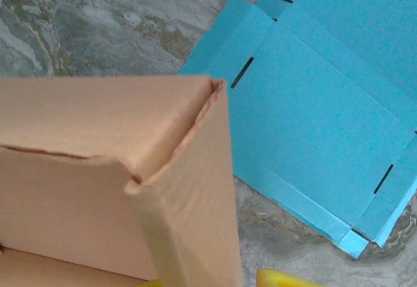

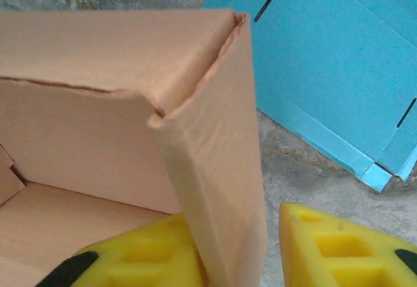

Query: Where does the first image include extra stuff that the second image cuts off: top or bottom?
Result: Top
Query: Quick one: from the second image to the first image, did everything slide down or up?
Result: Down
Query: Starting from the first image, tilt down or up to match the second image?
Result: Down
